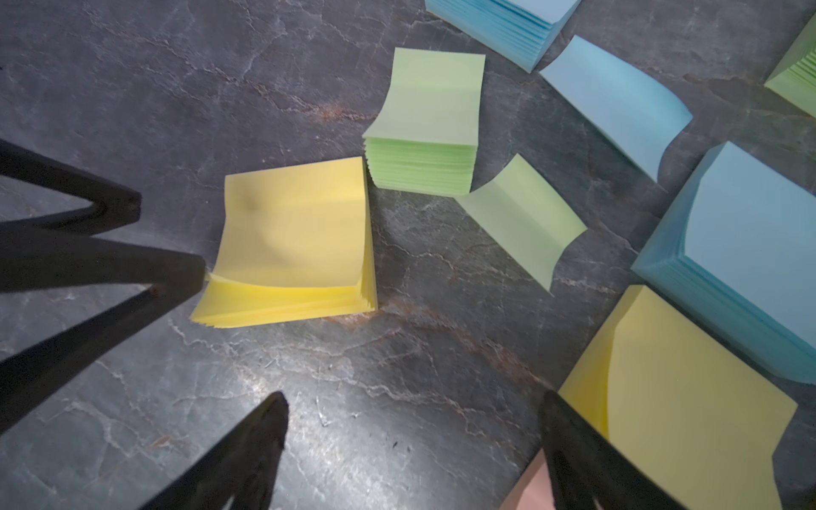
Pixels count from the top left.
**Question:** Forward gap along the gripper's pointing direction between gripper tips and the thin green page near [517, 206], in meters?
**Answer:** roughly 0.085 m

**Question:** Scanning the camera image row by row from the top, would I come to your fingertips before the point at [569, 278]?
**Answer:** no

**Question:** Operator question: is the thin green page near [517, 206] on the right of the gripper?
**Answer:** yes

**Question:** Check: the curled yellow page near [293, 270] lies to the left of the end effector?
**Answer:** yes

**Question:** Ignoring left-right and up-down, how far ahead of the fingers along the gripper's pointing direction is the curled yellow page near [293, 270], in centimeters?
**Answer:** roughly 5.7 cm

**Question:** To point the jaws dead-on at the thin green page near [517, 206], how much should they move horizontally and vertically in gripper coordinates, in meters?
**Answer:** 0.056 m right and 0.038 m up

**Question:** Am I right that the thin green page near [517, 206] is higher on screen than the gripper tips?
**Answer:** yes

